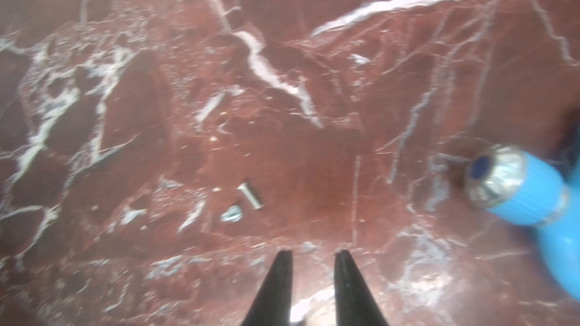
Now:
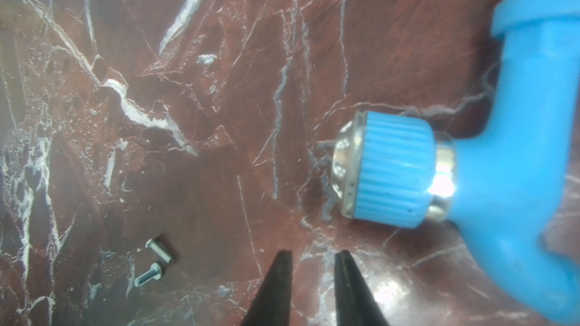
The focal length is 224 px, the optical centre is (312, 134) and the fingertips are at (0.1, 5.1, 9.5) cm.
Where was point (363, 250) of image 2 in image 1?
[453, 239]
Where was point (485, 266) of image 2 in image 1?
[553, 262]
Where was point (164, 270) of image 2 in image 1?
[244, 214]
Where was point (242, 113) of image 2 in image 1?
[379, 111]
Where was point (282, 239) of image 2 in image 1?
[384, 216]
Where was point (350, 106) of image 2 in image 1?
[472, 138]
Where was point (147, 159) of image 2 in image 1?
[262, 113]
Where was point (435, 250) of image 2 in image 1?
[507, 251]
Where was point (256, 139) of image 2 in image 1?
[386, 134]
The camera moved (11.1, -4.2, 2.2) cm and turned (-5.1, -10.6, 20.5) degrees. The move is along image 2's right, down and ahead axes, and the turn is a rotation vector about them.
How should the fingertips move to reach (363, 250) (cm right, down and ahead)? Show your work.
Match in image 1: (453, 239)
Lens distortion: small
Without the rotation = (453, 239) rotated by (5.1, 10.6, -20.5) degrees = (543, 161)
Shift in x = 543 − 363 = 180 px
Pixels from centre = 543 − 312 = 231 px
Depth = (focal length × move right − pixels from centre × move ahead) ÷ shift = (224 × 11.1 − 231 × 2.2) ÷ 180 = (2486.4 − 508.2) ÷ 180 = 1978.2 ÷ 180 = 11.0 cm
Right of the camera ≈ 2.5 cm
Down from the camera ≈ 5.3 cm
From the fingertips = (right, down, depth) − fingertips = (2.5, 5.3, 11.0) − (0.1, 5.1, 9.5) = (2.4, 0.2, 1.5) cm
Between the fingers? maybe
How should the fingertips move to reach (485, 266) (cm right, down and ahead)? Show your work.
Match in image 1: (553, 262)
Lens distortion: small
Without the rotation = (553, 262) rotated by (5.1, 10.6, -20.5) degrees = (692, 148)
Shift in x = 692 − 485 = 207 px
Pixels from centre = 692 − 312 = 380 px
Depth = (focal length × move right − pixels from centre × move ahead) ÷ shift = (224 × 11.1 − 380 × 2.2) ÷ 207 = (2486.4 − 836) ÷ 207 = 1650.4 ÷ 207 = 8.0 cm
Right of the camera ≈ 6.2 cm
Down from the camera ≈ 4.4 cm
From the fingertips = (right, down, depth) − fingertips = (6.2, 4.4, 8.0) − (0.1, 5.1, 9.5) = (6.1, -0.7, -1.5) cm
Between the fingers? no
